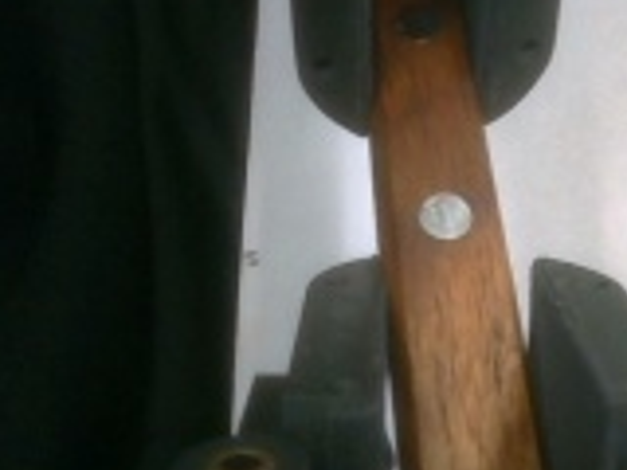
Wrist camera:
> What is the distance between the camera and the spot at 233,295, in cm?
16
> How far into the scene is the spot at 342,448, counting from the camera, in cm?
7
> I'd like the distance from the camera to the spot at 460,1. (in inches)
4
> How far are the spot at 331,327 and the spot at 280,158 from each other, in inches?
3
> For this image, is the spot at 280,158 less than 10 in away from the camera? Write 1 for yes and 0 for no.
1
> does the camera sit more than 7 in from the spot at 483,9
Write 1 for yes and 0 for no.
0
